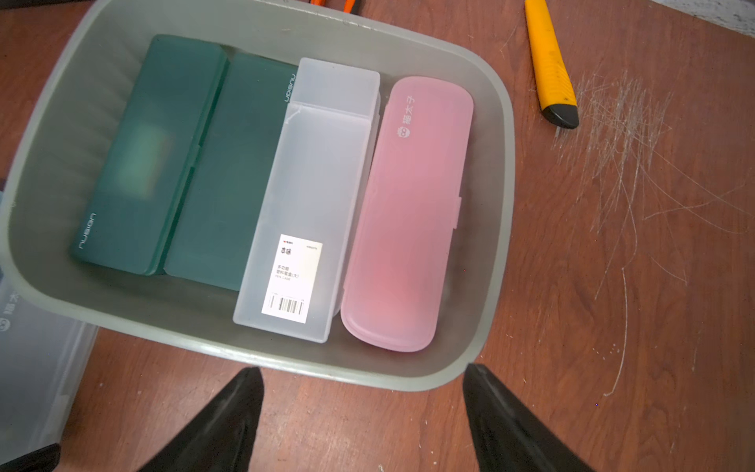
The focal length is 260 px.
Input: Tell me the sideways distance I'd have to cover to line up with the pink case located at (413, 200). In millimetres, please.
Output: Roughly 36 mm right.
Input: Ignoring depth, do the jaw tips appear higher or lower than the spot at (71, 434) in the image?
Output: In the image, the jaw tips appear higher than the spot at (71, 434).
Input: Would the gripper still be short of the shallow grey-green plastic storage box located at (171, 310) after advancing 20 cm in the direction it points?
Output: no
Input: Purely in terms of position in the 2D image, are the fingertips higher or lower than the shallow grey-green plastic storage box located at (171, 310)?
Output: The fingertips are lower in the 2D image.
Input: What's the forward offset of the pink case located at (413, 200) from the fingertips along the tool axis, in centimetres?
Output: 14.5 cm in the pointing direction.
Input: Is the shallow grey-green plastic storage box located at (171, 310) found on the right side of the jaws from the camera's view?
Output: no
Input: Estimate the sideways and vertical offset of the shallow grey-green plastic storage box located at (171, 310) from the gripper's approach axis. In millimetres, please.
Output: Shift 148 mm left and 49 mm down.
